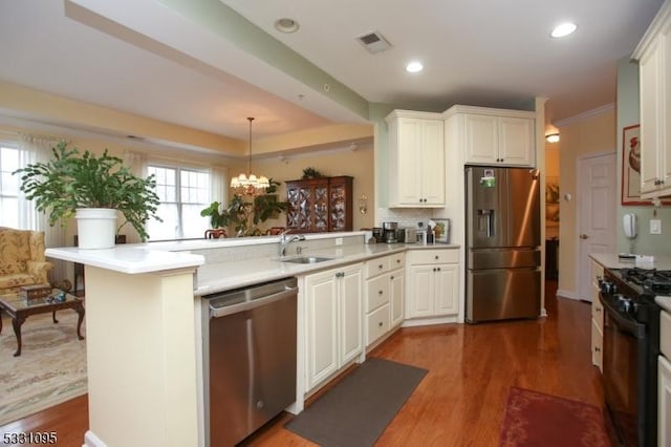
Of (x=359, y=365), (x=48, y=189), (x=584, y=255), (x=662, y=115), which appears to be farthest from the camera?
(x=584, y=255)

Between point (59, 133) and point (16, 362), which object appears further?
point (59, 133)

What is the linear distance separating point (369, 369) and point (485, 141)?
111 inches

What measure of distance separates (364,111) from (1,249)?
195 inches

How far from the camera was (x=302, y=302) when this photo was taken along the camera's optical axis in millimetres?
2055

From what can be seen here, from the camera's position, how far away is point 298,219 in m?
6.50

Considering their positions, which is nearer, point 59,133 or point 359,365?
point 359,365

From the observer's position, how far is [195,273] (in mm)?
1433

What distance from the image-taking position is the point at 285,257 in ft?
8.78

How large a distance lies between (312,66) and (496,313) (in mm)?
3290

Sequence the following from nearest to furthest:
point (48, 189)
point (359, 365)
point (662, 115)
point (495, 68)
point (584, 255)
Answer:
point (48, 189)
point (662, 115)
point (359, 365)
point (495, 68)
point (584, 255)

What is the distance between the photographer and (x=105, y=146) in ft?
18.0

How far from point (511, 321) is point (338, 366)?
2.45 m

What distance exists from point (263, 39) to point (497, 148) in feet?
9.21

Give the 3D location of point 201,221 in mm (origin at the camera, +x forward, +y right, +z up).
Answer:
(6934, -2823, 33)

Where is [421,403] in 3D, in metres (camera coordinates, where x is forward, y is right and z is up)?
(2.17, 0.57, -1.19)

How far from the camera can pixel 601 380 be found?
244 cm

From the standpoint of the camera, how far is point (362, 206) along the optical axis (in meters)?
6.07

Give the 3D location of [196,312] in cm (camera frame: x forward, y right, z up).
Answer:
(146, -62, -39)

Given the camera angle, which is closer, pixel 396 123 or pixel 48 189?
pixel 48 189

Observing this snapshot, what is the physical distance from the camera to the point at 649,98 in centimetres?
207

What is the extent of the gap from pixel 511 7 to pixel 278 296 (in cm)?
250

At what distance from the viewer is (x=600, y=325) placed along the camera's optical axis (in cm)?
236
